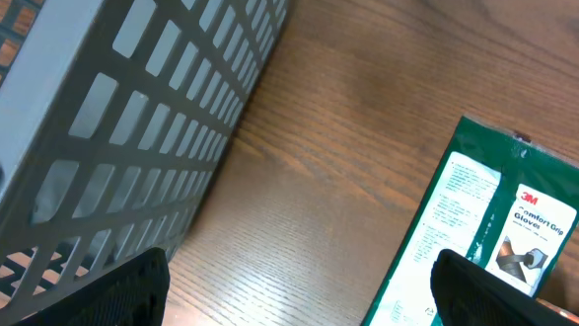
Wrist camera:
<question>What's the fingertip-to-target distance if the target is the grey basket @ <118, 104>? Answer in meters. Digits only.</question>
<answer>0.099</answer>
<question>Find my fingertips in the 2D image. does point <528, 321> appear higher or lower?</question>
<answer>Lower</answer>
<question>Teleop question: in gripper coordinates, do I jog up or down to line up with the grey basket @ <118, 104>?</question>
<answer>up</answer>
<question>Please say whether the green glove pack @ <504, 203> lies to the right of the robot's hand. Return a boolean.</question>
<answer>True</answer>
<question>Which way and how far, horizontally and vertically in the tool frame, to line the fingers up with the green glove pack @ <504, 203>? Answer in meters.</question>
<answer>right by 0.202 and down by 0.107</answer>
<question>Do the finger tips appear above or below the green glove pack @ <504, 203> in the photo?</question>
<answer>Below</answer>
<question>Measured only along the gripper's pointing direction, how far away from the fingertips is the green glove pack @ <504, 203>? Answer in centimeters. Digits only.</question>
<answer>18.7</answer>
